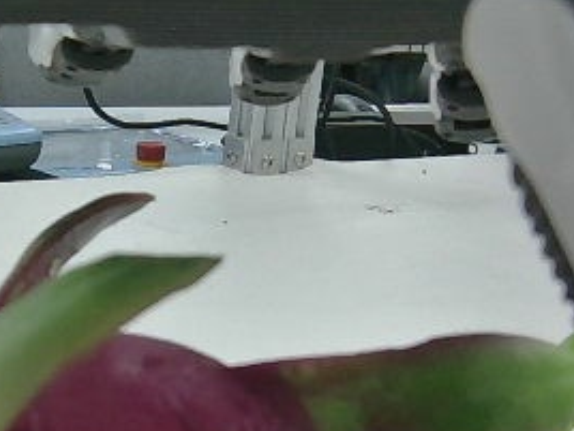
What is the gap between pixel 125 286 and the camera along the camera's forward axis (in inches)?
4.52

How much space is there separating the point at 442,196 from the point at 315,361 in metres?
0.607

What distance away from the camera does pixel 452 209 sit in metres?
0.702

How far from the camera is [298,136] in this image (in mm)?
739

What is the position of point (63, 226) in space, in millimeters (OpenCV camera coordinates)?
(-41, 2, 180)

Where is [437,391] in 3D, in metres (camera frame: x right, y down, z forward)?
(0.021, 0.024, 0.138)

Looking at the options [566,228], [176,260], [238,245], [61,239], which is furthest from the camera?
[238,245]

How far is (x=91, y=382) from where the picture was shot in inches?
5.05

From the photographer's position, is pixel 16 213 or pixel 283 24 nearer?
pixel 283 24

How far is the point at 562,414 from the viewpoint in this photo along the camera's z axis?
0.474 feet

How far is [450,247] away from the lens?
1.976 ft

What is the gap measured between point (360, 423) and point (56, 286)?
0.152ft

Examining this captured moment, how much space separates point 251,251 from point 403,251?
0.307ft

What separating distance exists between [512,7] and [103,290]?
0.057 m

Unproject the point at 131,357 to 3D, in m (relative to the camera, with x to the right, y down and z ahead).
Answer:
(-0.022, 0.020, 0.138)

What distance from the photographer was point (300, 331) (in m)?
0.437

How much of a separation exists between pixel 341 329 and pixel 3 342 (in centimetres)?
34.3

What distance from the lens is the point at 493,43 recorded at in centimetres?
8.0

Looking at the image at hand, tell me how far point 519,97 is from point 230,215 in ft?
1.754

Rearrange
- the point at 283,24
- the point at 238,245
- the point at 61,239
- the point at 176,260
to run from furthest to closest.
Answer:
the point at 238,245
the point at 61,239
the point at 176,260
the point at 283,24

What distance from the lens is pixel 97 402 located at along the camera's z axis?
0.411ft

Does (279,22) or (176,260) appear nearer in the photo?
(279,22)

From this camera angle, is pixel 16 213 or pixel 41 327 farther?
pixel 16 213
